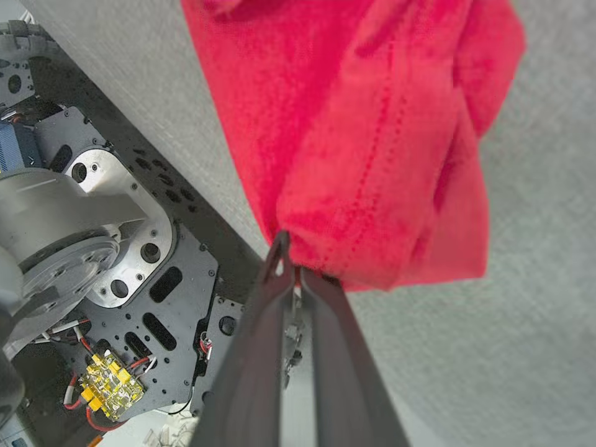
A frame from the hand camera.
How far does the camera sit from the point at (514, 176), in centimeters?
approximately 11.2 centimeters
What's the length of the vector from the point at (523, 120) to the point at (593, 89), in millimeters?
approximately 24 millimeters
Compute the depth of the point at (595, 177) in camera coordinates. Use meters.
approximately 0.106 meters
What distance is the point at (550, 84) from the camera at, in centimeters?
approximately 10.3 centimeters
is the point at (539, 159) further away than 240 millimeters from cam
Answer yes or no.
no
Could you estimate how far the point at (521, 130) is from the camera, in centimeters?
approximately 10.8 centimeters
